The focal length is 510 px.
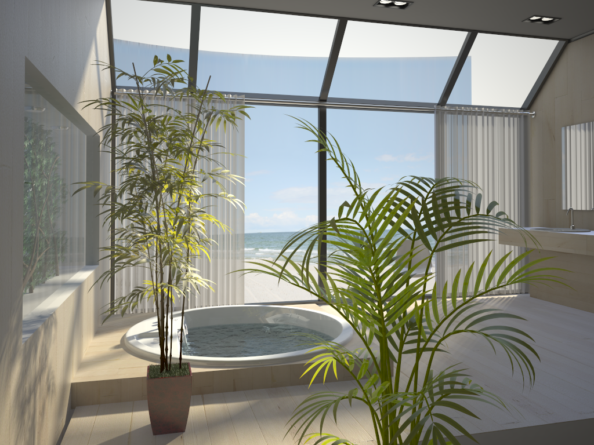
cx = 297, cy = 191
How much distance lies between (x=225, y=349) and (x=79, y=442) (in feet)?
4.69

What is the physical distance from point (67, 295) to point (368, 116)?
46.0 ft

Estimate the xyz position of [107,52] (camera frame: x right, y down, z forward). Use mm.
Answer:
(-1605, -1178, 4338)

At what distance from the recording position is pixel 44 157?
2.25 metres

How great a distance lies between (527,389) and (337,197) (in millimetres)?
12955

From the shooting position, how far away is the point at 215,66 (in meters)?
15.3

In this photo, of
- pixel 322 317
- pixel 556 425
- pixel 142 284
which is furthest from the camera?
pixel 142 284

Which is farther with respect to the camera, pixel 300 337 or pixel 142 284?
pixel 142 284

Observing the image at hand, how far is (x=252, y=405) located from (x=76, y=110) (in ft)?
6.03

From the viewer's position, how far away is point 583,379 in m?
3.06

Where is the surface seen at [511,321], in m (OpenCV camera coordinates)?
(1.91, 1.15, 4.56)

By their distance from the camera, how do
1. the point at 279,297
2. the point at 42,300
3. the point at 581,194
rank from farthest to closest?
the point at 279,297
the point at 581,194
the point at 42,300

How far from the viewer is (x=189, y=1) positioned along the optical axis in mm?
4334

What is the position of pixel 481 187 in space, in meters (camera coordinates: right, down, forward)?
(2.04, -0.05, 5.67)

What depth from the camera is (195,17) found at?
14.6ft

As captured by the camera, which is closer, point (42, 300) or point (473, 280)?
point (42, 300)

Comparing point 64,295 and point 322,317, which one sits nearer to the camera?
point 64,295

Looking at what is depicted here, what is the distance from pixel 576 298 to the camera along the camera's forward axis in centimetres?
508

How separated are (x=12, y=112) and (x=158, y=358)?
6.22 ft

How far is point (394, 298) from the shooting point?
4.53ft

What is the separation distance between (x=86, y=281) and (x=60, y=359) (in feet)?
2.90

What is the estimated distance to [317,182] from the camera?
15.8 meters

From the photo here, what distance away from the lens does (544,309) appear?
5045 mm
